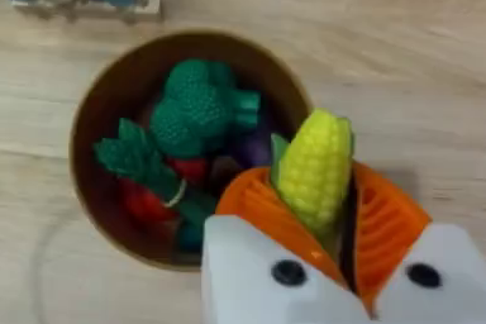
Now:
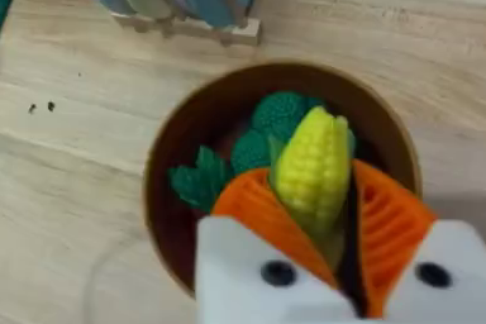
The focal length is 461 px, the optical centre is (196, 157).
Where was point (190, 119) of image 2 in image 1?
[106, 96]
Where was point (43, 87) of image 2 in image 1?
out of view
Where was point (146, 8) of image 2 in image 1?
out of view
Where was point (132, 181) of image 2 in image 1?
[57, 165]
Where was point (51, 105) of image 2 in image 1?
out of view
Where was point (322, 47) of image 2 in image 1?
[220, 18]
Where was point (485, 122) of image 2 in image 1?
[365, 70]
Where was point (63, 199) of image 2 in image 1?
out of view
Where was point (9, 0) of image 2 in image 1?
out of view
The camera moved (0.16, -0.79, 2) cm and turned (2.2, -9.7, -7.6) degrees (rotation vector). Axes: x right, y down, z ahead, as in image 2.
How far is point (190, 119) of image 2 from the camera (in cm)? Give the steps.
Match in image 1: (106, 96)
Lens distortion: small
Corrected for the turn = (106, 96) rotated by (-2.2, 9.7, 7.6) degrees = (193, 109)
Shift in y = 109 - 119 = -10 px
Pixels from centre = 109 - 157 = -48 px
Depth = (focal length × move down - pixels from centre × move ahead) / shift = (461 × (-0.79) - (-48) × 2) / (-10) = (-364.19 - (-96)) / (-10) = -268.19 / (-10) = 26.8 cm
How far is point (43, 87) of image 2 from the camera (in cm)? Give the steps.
Match in image 1: out of view, so can't triangulate
Estimated depth ≈ 40.9 cm
